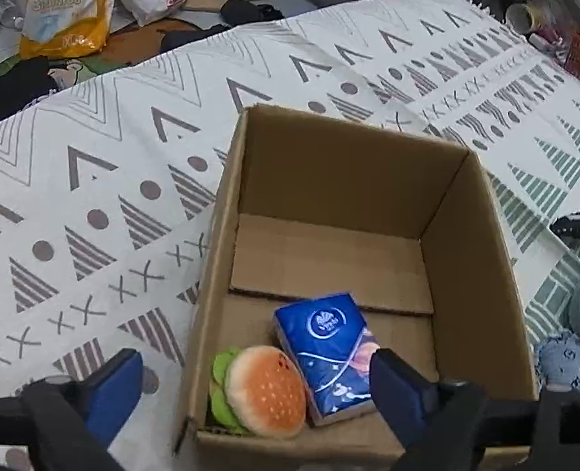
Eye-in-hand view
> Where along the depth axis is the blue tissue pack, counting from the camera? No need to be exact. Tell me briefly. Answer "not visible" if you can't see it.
Somewhere near 26 centimeters.
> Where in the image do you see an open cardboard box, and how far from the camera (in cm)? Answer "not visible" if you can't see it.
(471, 226), 28 centimeters
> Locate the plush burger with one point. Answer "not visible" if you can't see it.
(265, 389)
